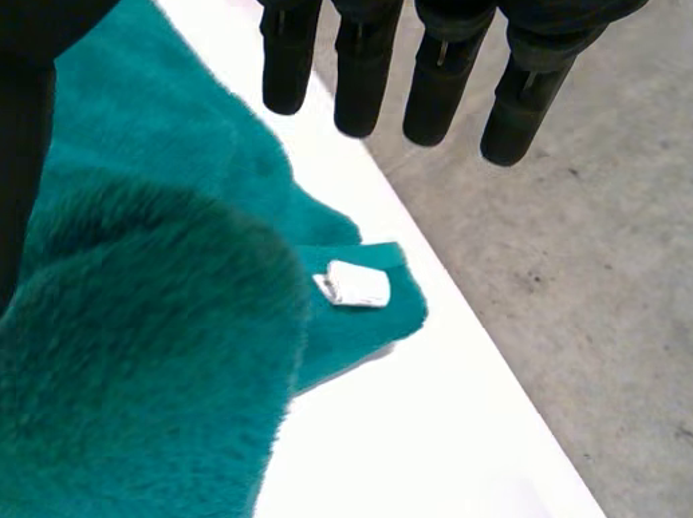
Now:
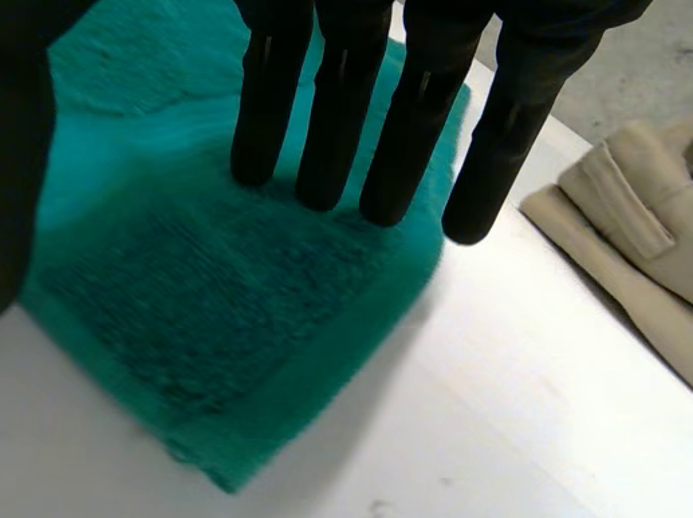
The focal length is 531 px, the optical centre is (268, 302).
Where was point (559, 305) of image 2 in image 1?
out of view
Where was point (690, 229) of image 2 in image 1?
out of view
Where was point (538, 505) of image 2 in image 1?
out of view
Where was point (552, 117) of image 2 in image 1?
[549, 431]
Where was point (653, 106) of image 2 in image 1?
[644, 466]
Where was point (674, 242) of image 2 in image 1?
out of view
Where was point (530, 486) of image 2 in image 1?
out of view
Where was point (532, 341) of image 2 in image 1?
out of view
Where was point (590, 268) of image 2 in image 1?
out of view
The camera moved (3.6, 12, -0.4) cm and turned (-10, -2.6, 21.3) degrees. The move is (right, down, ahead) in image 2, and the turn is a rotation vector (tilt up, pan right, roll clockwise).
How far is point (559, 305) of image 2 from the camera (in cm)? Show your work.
In image 1: out of view, so can't triangulate
Depth by eye ≈ 22.0 cm
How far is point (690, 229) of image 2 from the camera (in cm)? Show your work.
In image 1: out of view, so can't triangulate
Depth by eye ≈ 21.8 cm
